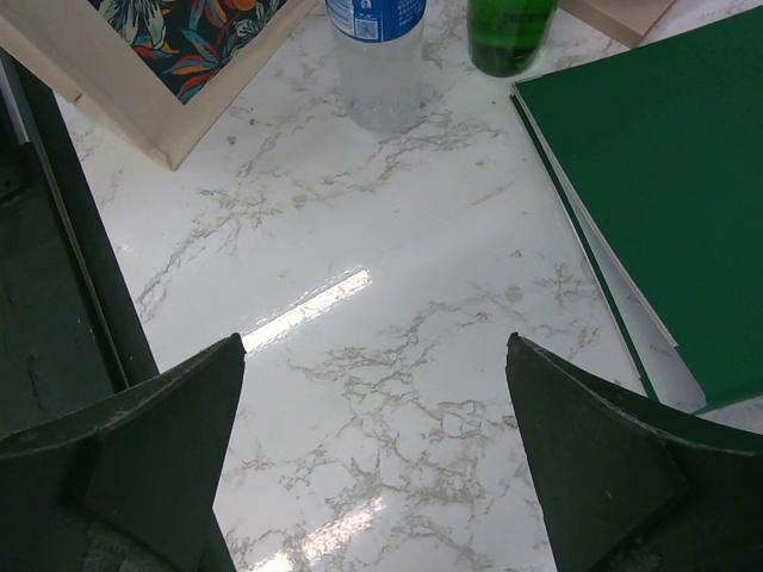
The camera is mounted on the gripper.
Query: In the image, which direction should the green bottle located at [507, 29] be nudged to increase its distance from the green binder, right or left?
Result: left
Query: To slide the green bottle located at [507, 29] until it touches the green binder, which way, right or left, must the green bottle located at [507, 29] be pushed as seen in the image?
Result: right
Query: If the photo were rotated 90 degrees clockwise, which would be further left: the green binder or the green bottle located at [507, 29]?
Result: the green binder
